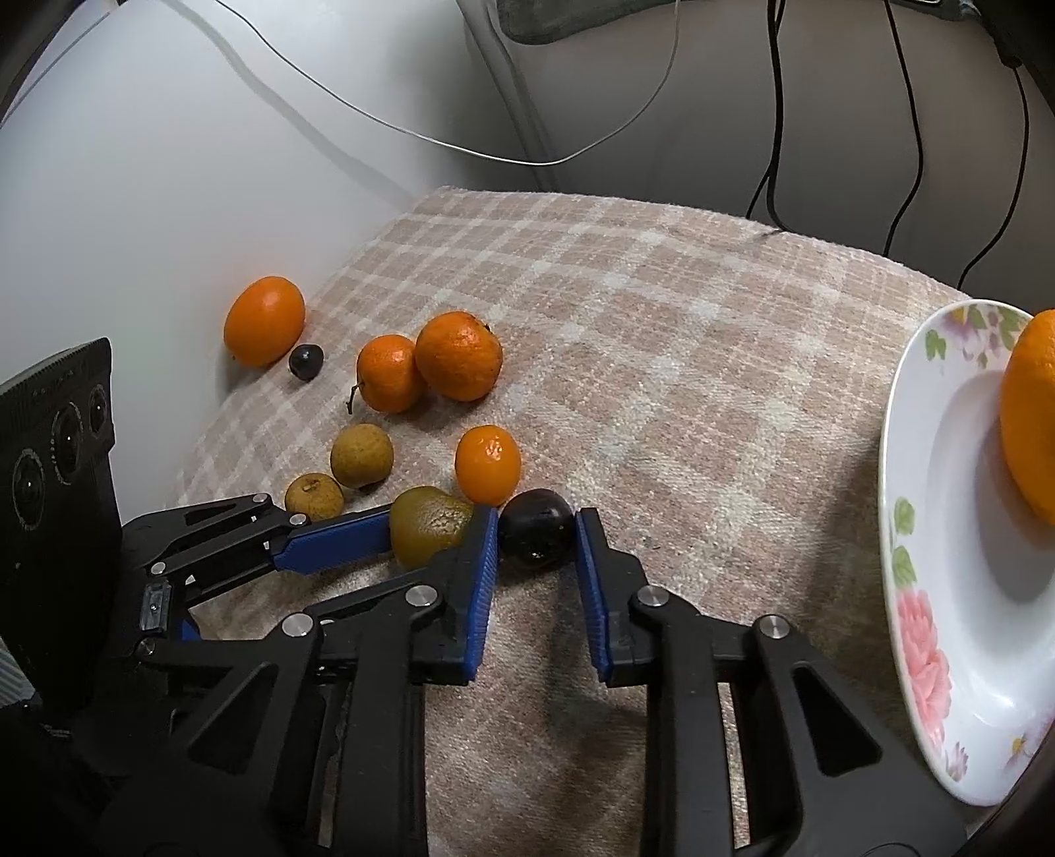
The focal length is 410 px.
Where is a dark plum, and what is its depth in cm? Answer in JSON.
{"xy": [535, 536], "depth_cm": 11.5}
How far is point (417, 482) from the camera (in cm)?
16.3
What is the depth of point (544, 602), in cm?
11.9
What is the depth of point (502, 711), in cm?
10.0
